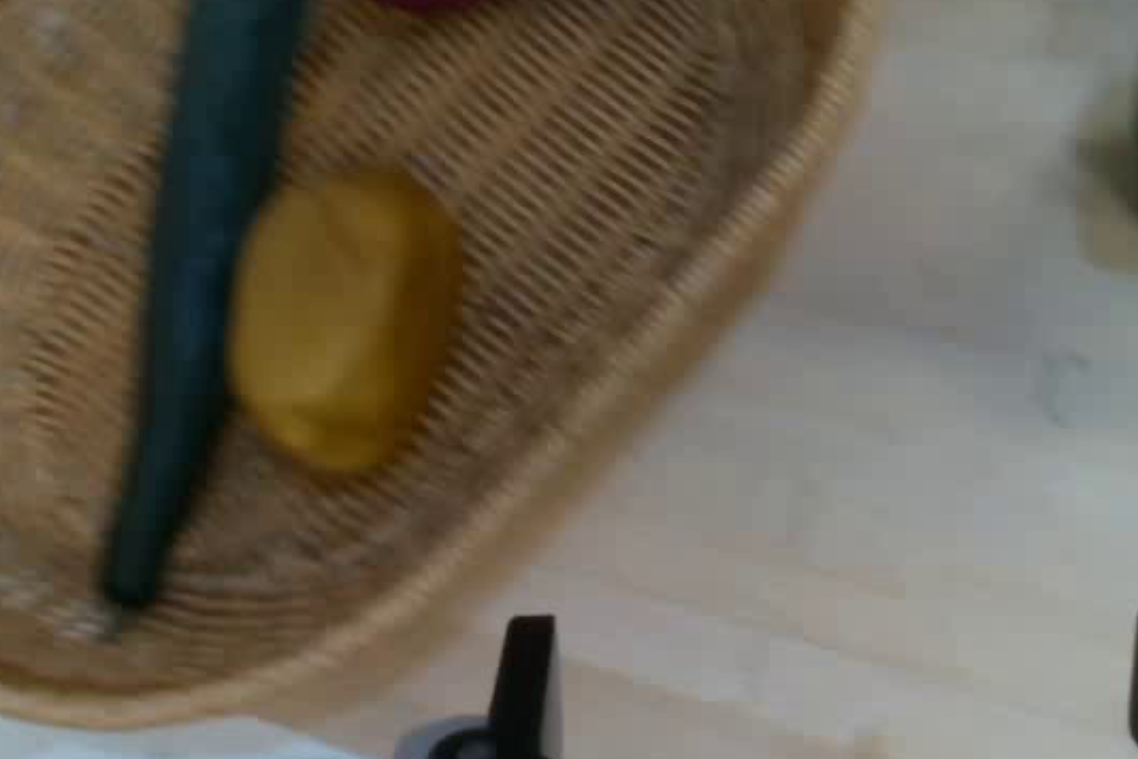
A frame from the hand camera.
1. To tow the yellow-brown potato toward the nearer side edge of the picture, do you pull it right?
no
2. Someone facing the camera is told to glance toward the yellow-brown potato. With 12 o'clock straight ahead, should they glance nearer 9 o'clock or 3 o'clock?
3 o'clock
